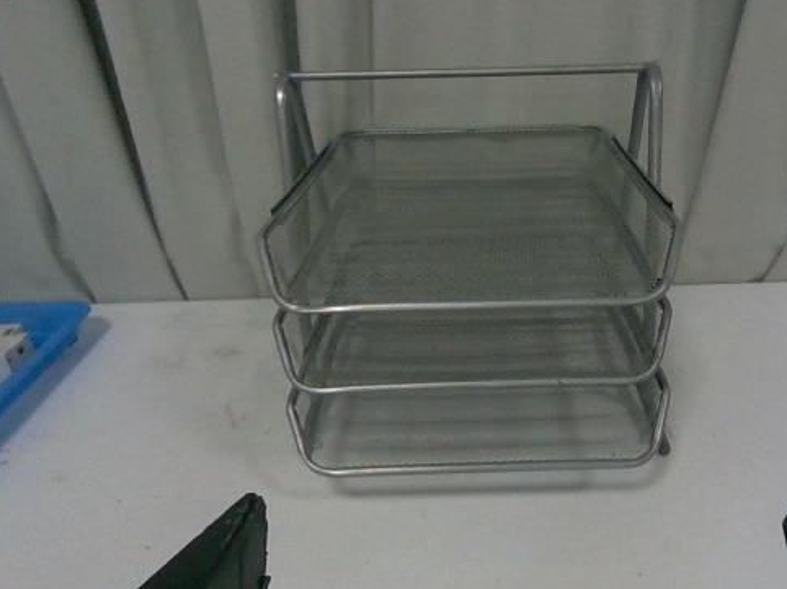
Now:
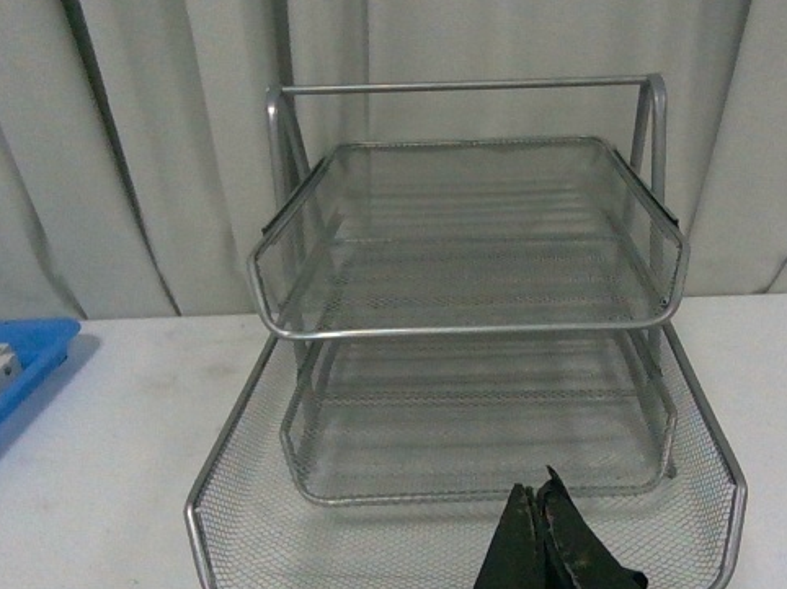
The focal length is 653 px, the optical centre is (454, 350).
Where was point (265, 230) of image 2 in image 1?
[273, 210]
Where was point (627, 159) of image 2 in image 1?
[625, 146]
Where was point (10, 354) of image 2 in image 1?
[22, 334]
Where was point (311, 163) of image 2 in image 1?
[317, 149]
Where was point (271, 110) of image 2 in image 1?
[280, 95]
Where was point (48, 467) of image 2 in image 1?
[60, 441]
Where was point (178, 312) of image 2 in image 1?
[185, 296]
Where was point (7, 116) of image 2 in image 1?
[21, 102]
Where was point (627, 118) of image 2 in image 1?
[625, 107]
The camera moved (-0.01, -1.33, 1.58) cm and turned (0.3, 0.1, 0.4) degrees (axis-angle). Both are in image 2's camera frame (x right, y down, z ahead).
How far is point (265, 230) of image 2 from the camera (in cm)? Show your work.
In image 1: (273, 210)
Lens distortion: small
With the camera's turn undone = (273, 210) rotated by (-0.3, -0.1, -0.4) degrees = (271, 215)
Parallax in y = 215 − 230 = -15 px
Pixels from centre = 215 − 350 = -135 px
Depth = (focal length × move down − pixels from centre × move ahead) / parallax = (653 × (-1.33) − (-135) × 1.58) / (-15) = (-868.49 − (-213.3)) / (-15) = -655.19 / (-15) = 43.7 cm
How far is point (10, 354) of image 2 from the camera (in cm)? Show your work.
In image 1: (22, 334)
Lens distortion: small
With the camera's turn undone = (22, 334) rotated by (-0.3, -0.1, -0.4) degrees = (20, 340)
Parallax in y = 340 − 354 = -14 px
Pixels from centre = 340 − 350 = -10 px
Depth = (focal length × move down − pixels from centre × move ahead) / parallax = (653 × (-1.33) − (-10) × 1.58) / (-14) = (-868.49 − (-15.8)) / (-14) = -852.69 / (-14) = 60.9 cm
